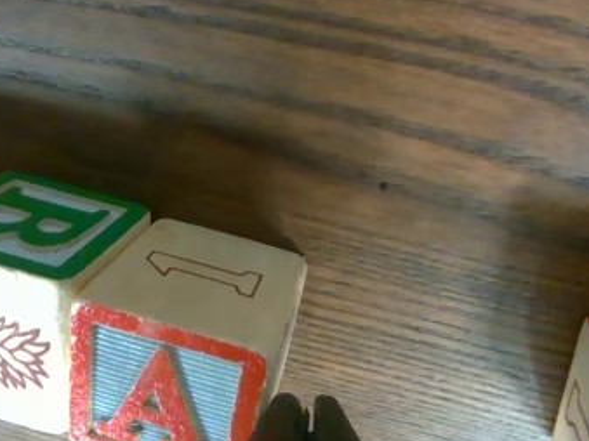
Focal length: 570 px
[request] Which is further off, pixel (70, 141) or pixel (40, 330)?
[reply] pixel (70, 141)
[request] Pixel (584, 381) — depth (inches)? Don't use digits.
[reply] four inches
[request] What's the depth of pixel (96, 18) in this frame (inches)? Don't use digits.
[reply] four inches
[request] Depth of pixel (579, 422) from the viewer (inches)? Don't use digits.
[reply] four inches
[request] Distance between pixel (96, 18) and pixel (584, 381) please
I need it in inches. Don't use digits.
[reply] four inches
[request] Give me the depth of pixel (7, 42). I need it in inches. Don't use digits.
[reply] four inches
